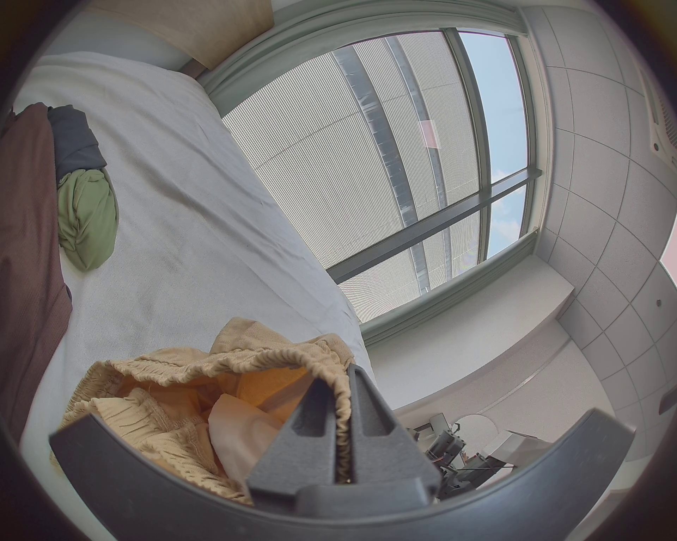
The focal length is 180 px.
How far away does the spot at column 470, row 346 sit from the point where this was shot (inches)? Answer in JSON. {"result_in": 63.6}
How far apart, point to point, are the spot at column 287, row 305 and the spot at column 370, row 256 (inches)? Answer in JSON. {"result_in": 41.0}
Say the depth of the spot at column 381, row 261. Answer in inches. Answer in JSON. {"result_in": 58.2}
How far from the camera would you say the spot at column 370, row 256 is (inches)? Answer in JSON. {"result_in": 58.3}
